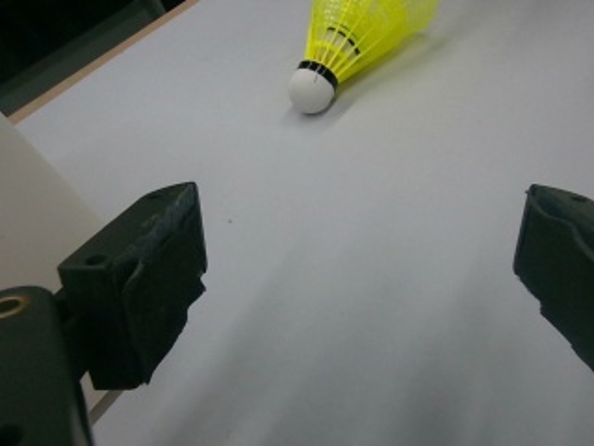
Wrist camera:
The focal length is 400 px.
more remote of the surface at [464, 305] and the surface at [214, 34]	The surface at [214, 34].
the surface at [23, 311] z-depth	7.0 cm.
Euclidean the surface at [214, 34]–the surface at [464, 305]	36.1 cm.
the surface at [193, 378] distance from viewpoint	15.3 cm.
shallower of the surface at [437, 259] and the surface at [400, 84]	The surface at [437, 259].
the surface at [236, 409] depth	13.9 cm.
